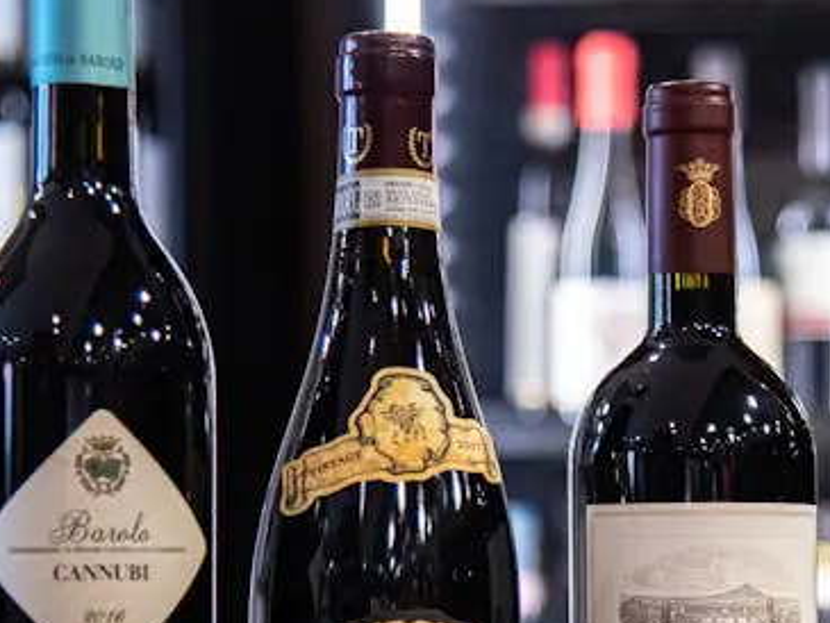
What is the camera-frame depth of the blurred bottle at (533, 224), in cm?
225.0
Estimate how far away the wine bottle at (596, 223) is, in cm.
221.7
